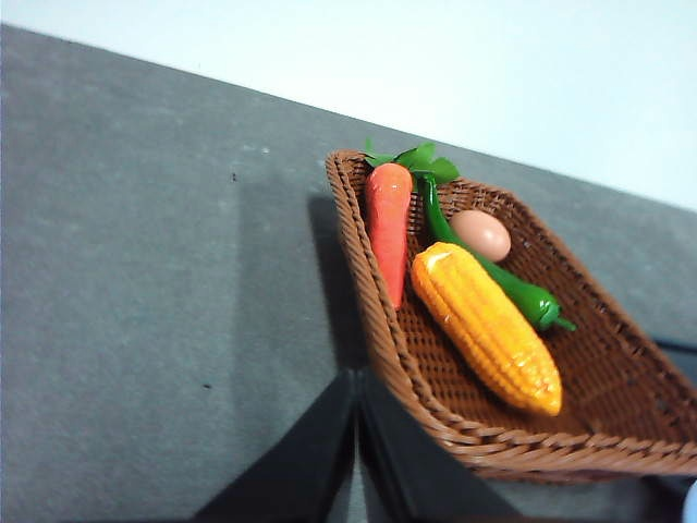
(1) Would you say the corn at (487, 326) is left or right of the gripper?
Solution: right
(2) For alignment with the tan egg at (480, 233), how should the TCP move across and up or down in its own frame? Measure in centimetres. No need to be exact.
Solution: right: 10 cm; down: 5 cm
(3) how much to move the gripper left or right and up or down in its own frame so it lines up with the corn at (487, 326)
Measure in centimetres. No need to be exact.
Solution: right: 8 cm; down: 7 cm
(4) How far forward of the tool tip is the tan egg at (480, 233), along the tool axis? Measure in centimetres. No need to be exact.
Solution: 30 cm
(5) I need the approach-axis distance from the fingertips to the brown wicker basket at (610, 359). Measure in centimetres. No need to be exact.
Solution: 18 cm
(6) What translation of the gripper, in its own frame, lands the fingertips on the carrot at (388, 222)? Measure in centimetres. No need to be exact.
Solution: right: 2 cm; down: 3 cm; forward: 25 cm
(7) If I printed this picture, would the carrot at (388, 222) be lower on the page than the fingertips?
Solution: no
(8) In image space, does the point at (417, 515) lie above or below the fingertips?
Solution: below
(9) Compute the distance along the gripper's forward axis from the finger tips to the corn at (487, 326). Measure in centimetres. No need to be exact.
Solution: 16 cm
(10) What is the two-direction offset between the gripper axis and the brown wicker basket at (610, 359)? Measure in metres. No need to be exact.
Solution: right: 0.16 m; down: 0.10 m
